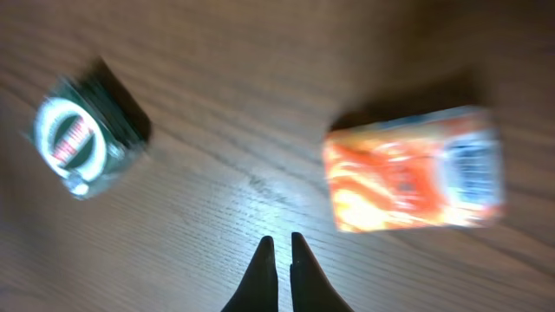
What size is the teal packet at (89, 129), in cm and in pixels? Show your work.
Actual size: about 7.7 cm
Endpoints: (47, 164), (130, 96)
Size in the image = sqrt((130 - 47)^2 + (164 - 96)^2) = 107 px
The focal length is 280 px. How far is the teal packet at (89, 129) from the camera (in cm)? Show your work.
Depth = focal length * actual size / size in the image = 280 * 7.7 / 107 = 20.1 cm
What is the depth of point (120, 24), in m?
0.19
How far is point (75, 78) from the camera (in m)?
0.21
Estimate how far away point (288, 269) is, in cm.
19.5
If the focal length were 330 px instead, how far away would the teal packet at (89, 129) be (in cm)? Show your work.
Depth = focal length * actual size / size in the image = 330 * 7.7 / 107 = 23.7 cm
